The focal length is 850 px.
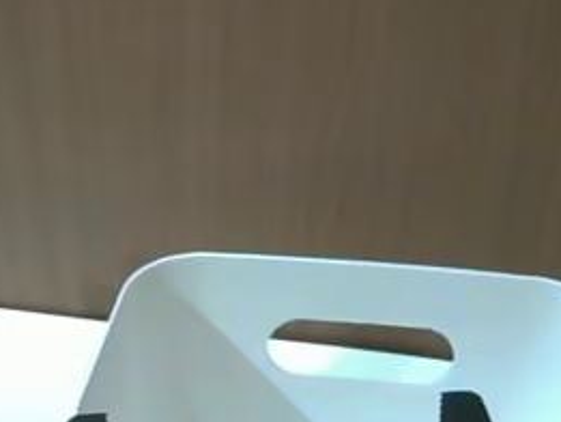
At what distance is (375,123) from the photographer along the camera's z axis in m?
0.419

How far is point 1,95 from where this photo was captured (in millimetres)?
439

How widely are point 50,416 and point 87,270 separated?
0.090 m

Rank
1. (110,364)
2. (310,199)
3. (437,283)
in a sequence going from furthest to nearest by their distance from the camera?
(310,199) → (437,283) → (110,364)

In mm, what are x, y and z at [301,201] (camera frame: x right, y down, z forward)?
(11, -5, 447)

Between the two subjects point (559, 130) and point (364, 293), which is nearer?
point (364, 293)

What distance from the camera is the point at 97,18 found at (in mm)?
410

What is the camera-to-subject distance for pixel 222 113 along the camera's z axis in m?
0.427

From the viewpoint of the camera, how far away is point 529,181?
1.391ft

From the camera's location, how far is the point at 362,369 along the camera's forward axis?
472mm

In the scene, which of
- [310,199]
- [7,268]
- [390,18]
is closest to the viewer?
[390,18]

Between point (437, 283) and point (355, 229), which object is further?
point (355, 229)

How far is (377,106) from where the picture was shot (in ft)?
1.359

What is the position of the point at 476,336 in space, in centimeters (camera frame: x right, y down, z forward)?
(8.2, 5.3, 36.1)

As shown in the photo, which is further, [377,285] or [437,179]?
[437,179]

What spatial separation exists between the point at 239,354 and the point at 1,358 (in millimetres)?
171

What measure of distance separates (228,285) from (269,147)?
0.101 m

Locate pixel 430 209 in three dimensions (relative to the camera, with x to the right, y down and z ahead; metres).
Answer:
(0.077, -0.001, 0.440)

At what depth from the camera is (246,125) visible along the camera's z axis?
42.9 centimetres

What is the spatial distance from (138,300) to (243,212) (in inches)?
4.98

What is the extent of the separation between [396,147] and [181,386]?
0.514 feet

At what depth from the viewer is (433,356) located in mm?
481
